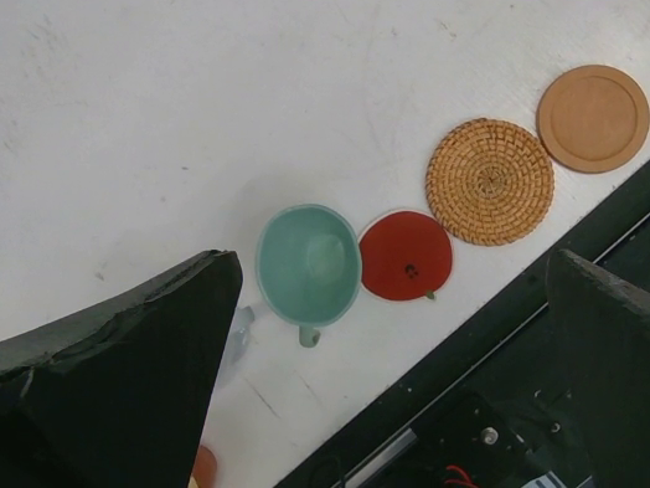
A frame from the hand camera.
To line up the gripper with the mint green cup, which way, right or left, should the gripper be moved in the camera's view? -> left
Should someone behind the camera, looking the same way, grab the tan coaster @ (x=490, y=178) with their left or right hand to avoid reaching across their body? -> right
